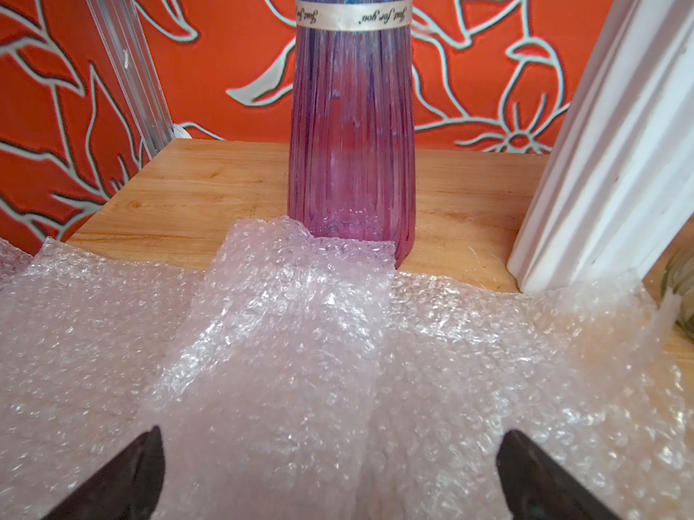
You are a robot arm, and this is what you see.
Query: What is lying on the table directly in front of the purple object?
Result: Bubble wrap
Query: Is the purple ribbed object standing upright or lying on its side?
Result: Standing upright
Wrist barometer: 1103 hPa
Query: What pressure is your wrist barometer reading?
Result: My wrist barometer reads 1103 hPa.
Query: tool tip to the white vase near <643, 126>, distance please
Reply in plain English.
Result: Distance from the fingertips to the white vase near <643, 126>: 19.9 cm.
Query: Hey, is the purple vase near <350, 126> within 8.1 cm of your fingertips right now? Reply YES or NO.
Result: NO
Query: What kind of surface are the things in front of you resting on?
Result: They are resting on a light brown wooden surface.
